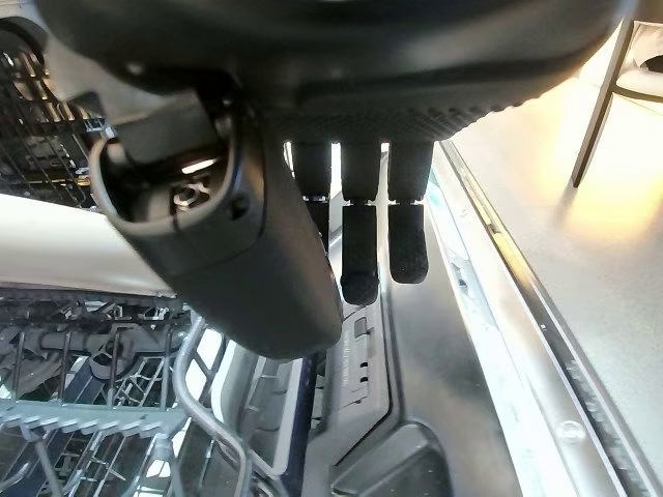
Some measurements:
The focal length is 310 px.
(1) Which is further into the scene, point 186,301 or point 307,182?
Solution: point 307,182
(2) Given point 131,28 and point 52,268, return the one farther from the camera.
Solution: point 52,268
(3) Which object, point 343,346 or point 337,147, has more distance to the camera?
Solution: point 343,346
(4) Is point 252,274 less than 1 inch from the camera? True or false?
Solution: false
